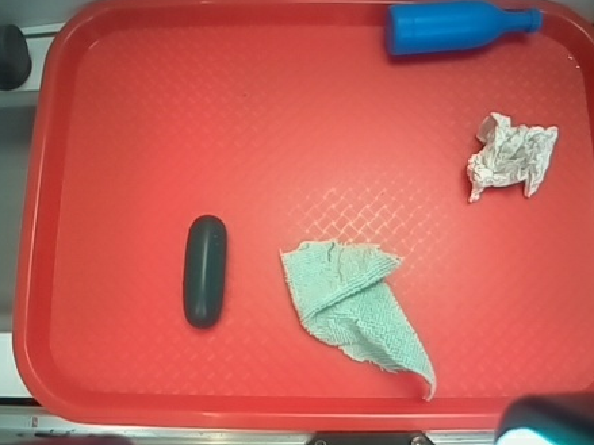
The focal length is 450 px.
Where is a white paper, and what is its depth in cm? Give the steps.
Location: (513, 153)
Edges: (472, 154), (546, 172)
Span in the image = √((546 - 472)² + (172 - 154)²) = 76 px
True span ≈ 5.1 cm
Distance from the camera = focal length × true span / span in the image = 450 × 5.1 / 76 = 30.2 cm
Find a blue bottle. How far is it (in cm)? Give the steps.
Location: (456, 29)
Edges: (462, 0), (465, 51)
Span in the image = √((465 - 462)² + (51 - 0)²) = 51 px
True span ≈ 3.5 cm
Distance from the camera = focal length × true span / span in the image = 450 × 3.5 / 51 = 30.9 cm
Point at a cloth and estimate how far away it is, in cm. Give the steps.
Location: (356, 306)
Edges: (313, 336), (401, 309)
Span in the image = √((401 - 313)² + (336 - 309)²) = 92 px
True span ≈ 6.0 cm
Distance from the camera = focal length × true span / span in the image = 450 × 6.0 / 92 = 29.3 cm
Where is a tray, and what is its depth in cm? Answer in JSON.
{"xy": [325, 379], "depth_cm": 29.3}
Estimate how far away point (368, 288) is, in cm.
28.5
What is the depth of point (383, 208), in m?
0.306
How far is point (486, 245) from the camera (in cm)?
30.4
